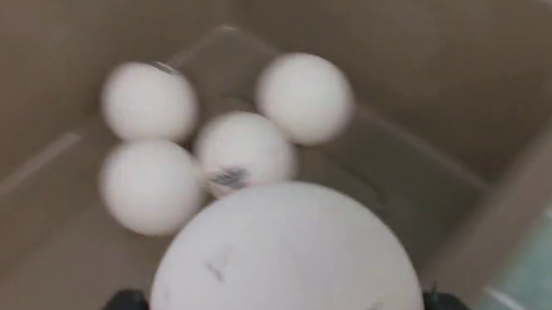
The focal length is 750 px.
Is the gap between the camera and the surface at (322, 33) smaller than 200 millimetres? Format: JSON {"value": false}
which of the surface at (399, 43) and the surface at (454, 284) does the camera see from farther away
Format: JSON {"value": "surface at (399, 43)"}
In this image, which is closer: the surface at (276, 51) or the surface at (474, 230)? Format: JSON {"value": "surface at (474, 230)"}
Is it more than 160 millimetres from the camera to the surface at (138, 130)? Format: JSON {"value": true}
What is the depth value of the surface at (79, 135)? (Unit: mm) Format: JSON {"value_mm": 356}
